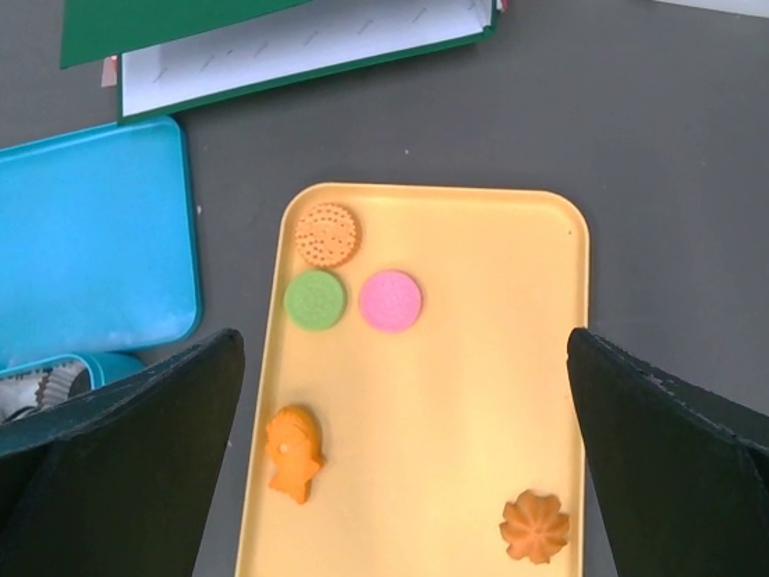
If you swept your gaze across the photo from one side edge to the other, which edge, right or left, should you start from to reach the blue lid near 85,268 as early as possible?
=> Left.
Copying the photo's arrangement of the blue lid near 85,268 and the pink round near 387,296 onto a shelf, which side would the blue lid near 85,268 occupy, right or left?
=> Left.
